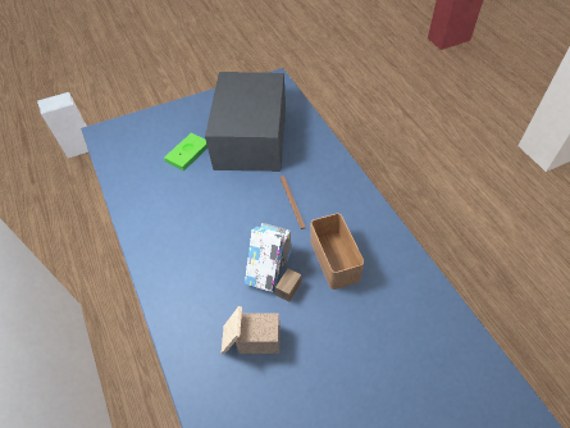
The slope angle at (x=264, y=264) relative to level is 56 deg.
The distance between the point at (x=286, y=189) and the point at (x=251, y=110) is 7 inches.
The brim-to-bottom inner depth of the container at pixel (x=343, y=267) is 2 inches.
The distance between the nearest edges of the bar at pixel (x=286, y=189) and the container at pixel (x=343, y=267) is 1 inch.
